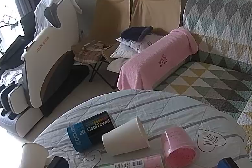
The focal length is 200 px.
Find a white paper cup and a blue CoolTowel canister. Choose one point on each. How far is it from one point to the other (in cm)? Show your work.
White paper cup: at (126, 140), depth ≈ 40.5 cm
Blue CoolTowel canister: at (91, 131), depth ≈ 44.0 cm
Difference in the image plane ≈ 8.4 cm
Depth difference = 44.0 - 40.5 = 3.5 cm
Distance = sqrt(difference in the image plane^2 + depth difference^2) = sqrt(8.4^2 + 3.5^2) = 9.1 cm
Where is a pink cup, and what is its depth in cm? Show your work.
Location: (179, 148)
Edge pixels: (162, 149), (193, 145)
Size in the image = sqrt((193 - 162)^2 + (149 - 145)^2) = 31 px
Physical size ≈ 5.8 cm
Distance from the camera = focal length * physical size / size in the image = 200 * 5.8 / 31 = 37.4 cm
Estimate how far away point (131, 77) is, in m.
1.07
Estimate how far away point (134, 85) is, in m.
1.07
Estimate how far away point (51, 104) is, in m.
1.85
